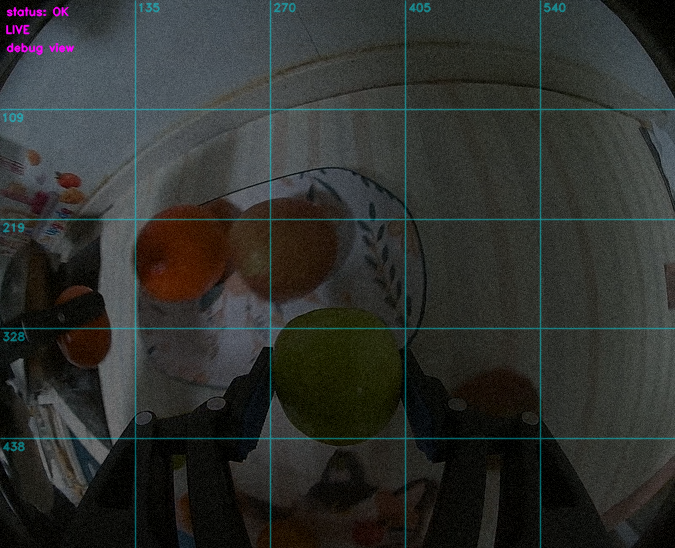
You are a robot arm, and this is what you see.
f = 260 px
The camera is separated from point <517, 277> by 153 millimeters.
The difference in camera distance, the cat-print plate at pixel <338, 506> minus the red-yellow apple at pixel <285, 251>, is 27 millimeters.
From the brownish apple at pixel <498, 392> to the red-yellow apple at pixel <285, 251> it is 137 millimeters.
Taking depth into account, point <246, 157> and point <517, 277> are 269 millimeters apart.
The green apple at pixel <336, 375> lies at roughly 85 millimeters from the camera.
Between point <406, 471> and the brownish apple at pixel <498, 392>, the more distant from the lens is point <406, 471>.
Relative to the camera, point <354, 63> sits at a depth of 176 millimeters.
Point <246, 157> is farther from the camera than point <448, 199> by 61 millimeters.
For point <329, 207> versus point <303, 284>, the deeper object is point <329, 207>.
